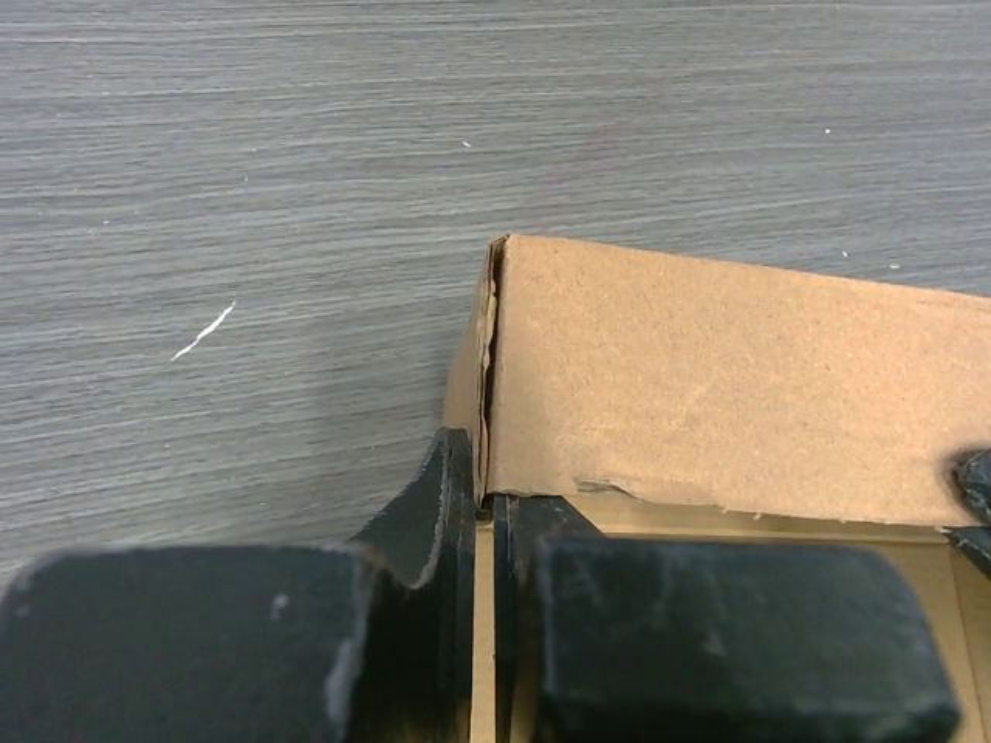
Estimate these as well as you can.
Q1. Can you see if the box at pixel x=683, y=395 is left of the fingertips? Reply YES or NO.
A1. NO.

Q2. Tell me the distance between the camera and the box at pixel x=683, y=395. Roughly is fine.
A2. The box at pixel x=683, y=395 sits 11 cm from the camera.

